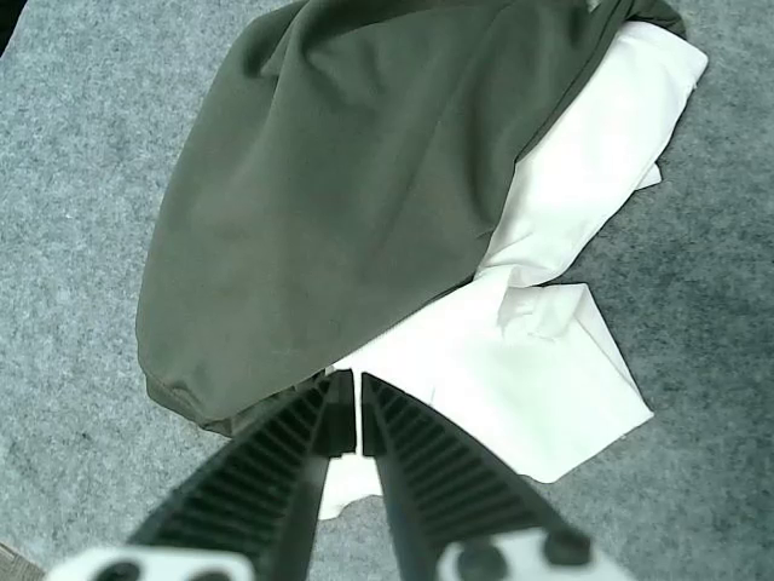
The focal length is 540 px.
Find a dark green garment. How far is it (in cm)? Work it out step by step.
Position in the image: (360, 132)
Endpoints: (233, 47), (478, 261)
Span in the image = √((478 − 233)² + (261 − 47)²) = 325 px
True span ≈ 15.5 cm
Distance = focal length × true span / span in the image = 540 × 15.5 / 325 = 25.8 cm
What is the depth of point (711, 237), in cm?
25.7
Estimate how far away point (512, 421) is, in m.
0.249
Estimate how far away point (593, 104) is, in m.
0.239
